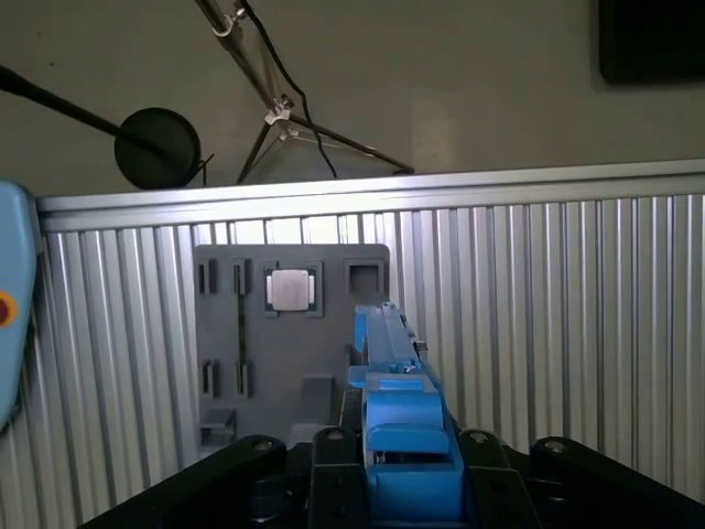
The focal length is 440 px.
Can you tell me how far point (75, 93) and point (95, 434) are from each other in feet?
3.725

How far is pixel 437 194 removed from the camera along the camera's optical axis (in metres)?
0.468

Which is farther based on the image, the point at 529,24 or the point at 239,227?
the point at 529,24

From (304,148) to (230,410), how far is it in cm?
89.7

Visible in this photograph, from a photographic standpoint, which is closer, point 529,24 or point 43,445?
point 43,445

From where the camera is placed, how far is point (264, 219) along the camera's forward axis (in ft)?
1.521

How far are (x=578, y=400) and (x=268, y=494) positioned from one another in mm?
475

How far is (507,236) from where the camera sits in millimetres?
473

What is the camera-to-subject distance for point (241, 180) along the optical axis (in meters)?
1.063

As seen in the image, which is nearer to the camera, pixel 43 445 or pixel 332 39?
pixel 43 445

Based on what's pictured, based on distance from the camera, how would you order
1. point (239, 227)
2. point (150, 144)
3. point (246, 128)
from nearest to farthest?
point (239, 227) → point (150, 144) → point (246, 128)

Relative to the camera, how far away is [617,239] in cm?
47.6

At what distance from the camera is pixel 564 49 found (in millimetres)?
1274

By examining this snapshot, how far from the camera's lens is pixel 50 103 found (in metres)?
0.785

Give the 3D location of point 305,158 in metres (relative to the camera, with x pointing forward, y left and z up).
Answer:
(1.217, 0.129, 0.313)

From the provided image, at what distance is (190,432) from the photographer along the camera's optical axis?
472 millimetres

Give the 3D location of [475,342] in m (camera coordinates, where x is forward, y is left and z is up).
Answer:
(0.477, -0.135, -0.078)

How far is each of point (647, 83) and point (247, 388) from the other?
1.448 m

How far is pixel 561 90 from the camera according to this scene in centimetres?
127.5

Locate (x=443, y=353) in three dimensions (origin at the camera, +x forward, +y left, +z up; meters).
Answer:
(0.476, -0.100, -0.090)

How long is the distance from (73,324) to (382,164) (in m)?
0.947

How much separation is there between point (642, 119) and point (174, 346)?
143.3 centimetres

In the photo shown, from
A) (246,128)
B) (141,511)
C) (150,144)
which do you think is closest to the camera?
(141,511)
